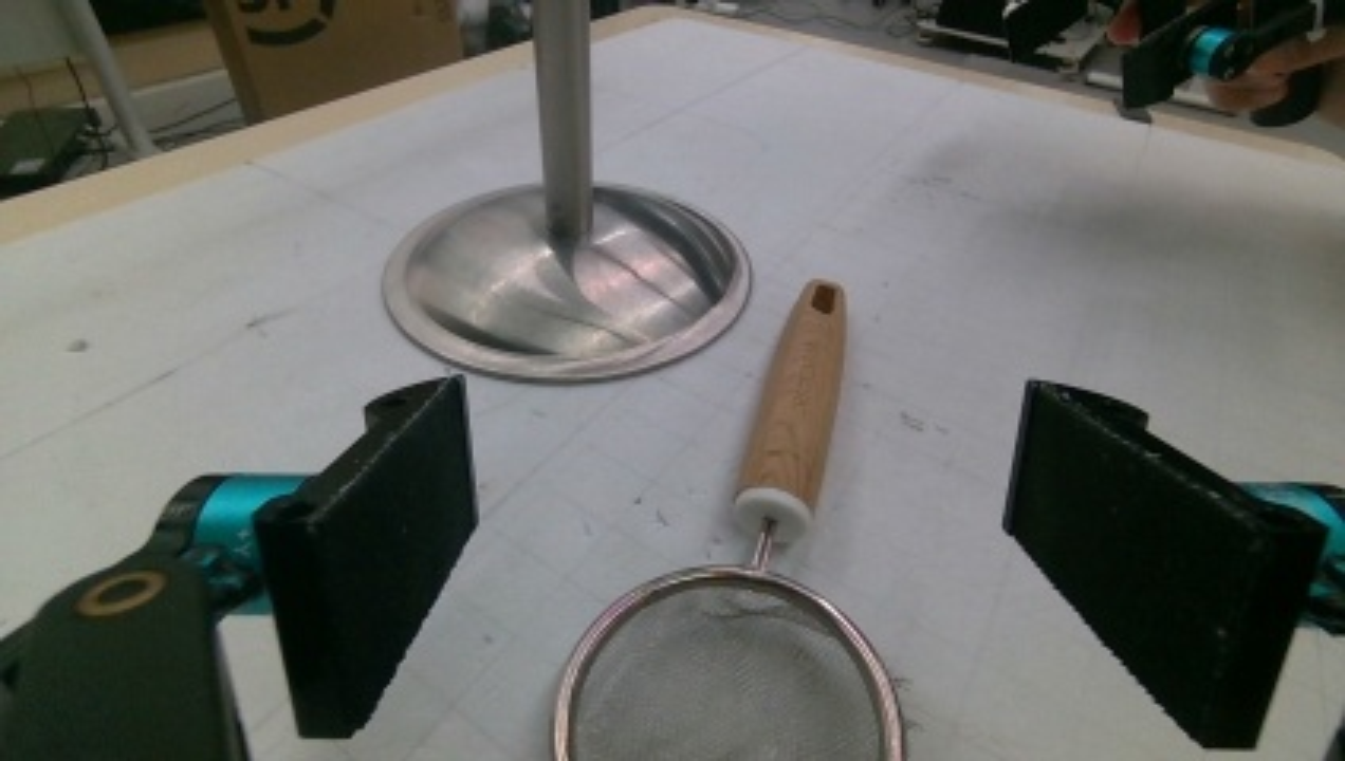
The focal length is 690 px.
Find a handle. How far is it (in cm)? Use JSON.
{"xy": [800, 394], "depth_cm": 20.4}
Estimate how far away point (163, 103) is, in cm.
201.9
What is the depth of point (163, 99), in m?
2.048
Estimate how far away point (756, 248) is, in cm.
31.0
